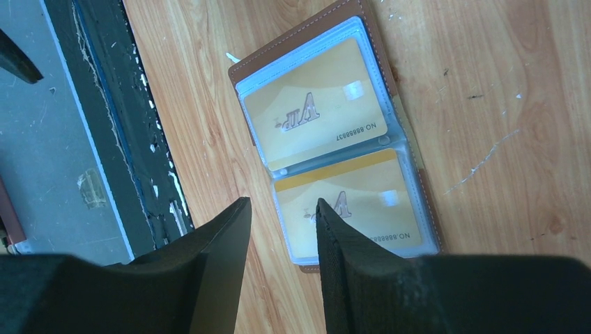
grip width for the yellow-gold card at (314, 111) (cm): 5.3
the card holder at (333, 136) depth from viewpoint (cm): 17.5
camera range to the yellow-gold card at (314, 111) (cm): 17.7
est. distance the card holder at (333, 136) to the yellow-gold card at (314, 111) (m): 0.018
